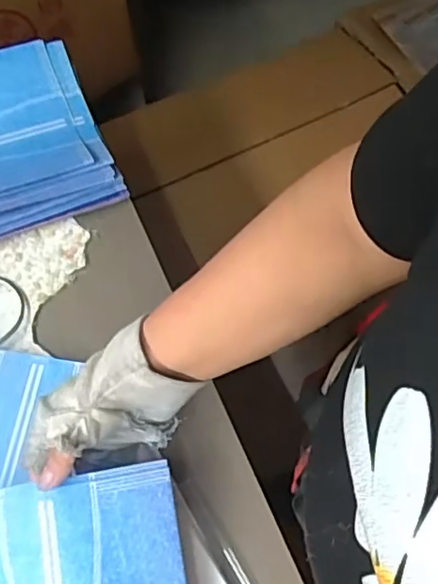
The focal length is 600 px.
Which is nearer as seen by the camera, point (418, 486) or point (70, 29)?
point (418, 486)

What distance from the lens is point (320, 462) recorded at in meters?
0.397

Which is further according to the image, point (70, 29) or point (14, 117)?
point (70, 29)

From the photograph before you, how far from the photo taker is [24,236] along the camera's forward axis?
67.7 centimetres

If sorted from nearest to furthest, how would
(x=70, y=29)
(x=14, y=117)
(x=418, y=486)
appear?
(x=418, y=486) < (x=14, y=117) < (x=70, y=29)

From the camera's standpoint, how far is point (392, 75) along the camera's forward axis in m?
1.149

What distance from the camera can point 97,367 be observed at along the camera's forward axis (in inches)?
18.53

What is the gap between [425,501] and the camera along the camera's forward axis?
0.654ft

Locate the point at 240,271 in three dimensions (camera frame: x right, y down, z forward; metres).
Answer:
(0.015, -0.014, 0.408)

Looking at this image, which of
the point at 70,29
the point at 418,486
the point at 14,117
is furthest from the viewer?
the point at 70,29

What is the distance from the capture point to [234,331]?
429 mm

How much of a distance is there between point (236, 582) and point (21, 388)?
0.881 ft

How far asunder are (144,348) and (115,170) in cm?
28.8

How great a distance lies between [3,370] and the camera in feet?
1.926

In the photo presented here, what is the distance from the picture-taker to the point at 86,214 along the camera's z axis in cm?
68.7

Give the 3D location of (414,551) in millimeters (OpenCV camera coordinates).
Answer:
(66, 87, 202)

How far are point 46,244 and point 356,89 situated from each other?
726 millimetres

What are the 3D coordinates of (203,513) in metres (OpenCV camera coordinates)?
(-0.014, 0.205, 0.557)

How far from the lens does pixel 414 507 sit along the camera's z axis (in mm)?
202

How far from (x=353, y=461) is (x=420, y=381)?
0.047m

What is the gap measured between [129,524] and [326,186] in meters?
0.306

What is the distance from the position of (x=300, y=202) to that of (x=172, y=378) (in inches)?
6.48
